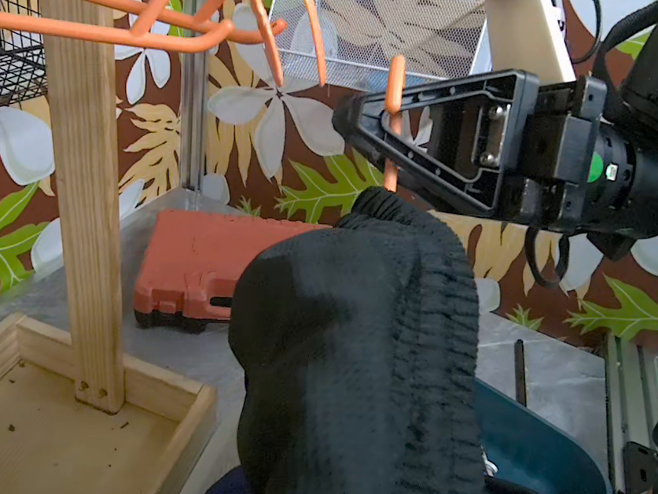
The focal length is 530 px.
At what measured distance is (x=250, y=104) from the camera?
881 millimetres

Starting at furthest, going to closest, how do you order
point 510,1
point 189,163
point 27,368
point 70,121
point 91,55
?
1. point 189,163
2. point 27,368
3. point 70,121
4. point 91,55
5. point 510,1

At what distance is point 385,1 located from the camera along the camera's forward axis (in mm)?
718

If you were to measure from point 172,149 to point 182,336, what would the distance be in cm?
39.7

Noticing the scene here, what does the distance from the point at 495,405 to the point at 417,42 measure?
44.9 cm

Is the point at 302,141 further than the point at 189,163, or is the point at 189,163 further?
the point at 189,163

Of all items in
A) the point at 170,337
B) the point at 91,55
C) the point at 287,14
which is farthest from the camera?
the point at 287,14

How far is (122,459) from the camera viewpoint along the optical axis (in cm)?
48.5

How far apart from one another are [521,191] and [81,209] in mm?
334

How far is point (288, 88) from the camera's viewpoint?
83.8 cm

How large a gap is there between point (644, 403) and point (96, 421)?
658mm

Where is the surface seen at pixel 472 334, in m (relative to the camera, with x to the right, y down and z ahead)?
(0.033, 0.019, 0.124)

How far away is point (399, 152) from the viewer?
25.8 centimetres

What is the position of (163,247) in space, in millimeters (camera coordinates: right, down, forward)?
(-216, 0, 679)

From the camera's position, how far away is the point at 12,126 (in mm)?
606

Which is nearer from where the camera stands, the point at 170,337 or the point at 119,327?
the point at 119,327

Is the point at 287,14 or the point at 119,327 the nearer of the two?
the point at 119,327

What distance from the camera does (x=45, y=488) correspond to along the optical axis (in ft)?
1.481

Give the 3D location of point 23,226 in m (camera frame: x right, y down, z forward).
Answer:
(-0.397, -0.024, 0.669)

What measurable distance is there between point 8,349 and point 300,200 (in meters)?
0.512

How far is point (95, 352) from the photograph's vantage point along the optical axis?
0.493m

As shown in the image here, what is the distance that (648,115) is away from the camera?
0.283 meters

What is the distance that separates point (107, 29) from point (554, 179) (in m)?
0.213
